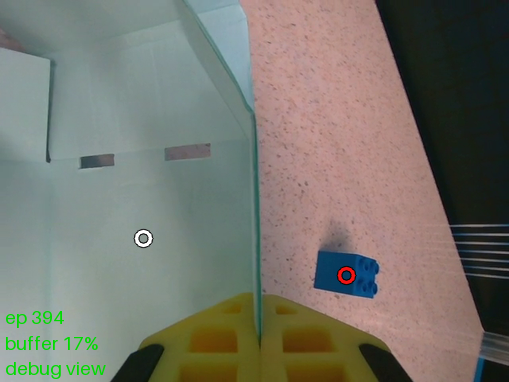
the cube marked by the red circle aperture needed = 0.032 metres
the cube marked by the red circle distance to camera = 0.243 metres
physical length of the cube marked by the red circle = 0.049 metres
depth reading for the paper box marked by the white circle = 0.143 metres
